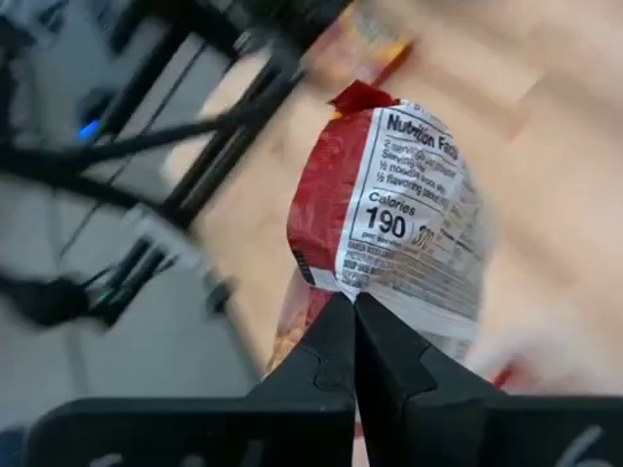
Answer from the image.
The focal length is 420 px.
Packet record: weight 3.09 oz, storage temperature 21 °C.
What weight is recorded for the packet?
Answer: The packet's recorded weight is 3.09 oz.
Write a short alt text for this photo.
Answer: A black gripper at a red and white food packet with its nutrition label showing, above a light wooden surface.
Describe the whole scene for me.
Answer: A black gripper reaches up from the bottom of the photo to a crinkled red and white food packet, whose nutrition label lists 190 calories per serving. Behind it is a light wooden surface with another red and orange packet, out of focus. On the left are blurry dark bars and cables over a grey area.
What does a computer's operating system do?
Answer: It manages the computer's hardware and lets other programs run on it.
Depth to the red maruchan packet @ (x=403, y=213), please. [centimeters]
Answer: Estimated at 9.9 cm.
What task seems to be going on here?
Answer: Picking up a food packet
